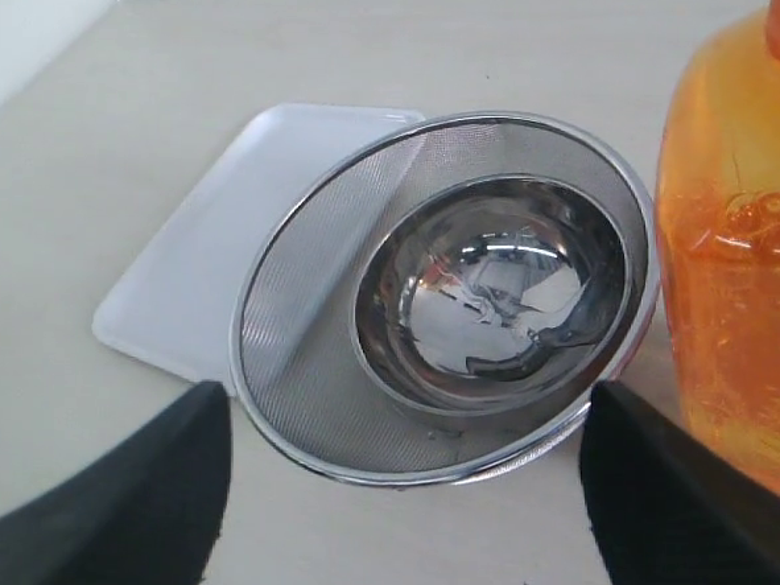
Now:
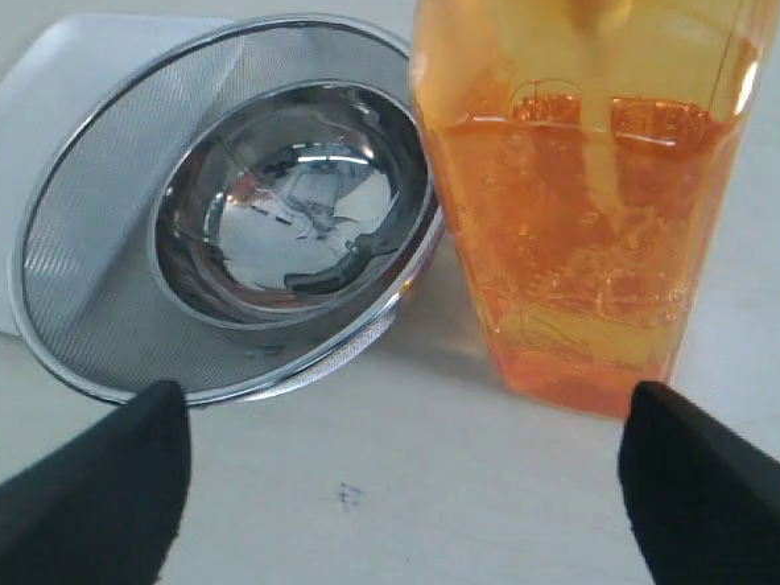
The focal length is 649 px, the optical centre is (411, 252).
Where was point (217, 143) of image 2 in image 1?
[414, 229]
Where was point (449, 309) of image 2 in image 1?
hidden
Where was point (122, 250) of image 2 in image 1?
[315, 320]
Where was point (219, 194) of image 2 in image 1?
[412, 278]
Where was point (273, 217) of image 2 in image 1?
[461, 302]
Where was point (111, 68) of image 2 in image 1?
[311, 152]
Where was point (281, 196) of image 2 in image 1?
[467, 281]
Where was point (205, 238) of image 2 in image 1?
[398, 318]
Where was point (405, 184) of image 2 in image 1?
[594, 278]
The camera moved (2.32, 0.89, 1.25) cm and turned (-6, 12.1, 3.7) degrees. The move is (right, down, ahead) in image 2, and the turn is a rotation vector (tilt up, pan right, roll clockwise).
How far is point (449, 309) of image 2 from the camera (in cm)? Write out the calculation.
Same point in image 1: hidden, so can't triangulate
Estimated depth ≈ 33.0 cm
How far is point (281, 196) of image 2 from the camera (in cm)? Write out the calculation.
Same point in image 1: (467, 281)
Lens distortion: small
Corrected for the turn = (467, 281) rotated by (6, -12.1, -3.7) degrees = (329, 214)
Disparity in x = 329 - 281 = 48 px
Pixels from centre = 329 - 411 = -82 px
Depth = (focal length · move right - pixels from centre · move ahead) / disparity = (649 · 2.32 - (-82) · 1.25) / 48 = (1505.68 - (-102.5)) / 48 = 1608.18 / 48 = 33.5 cm
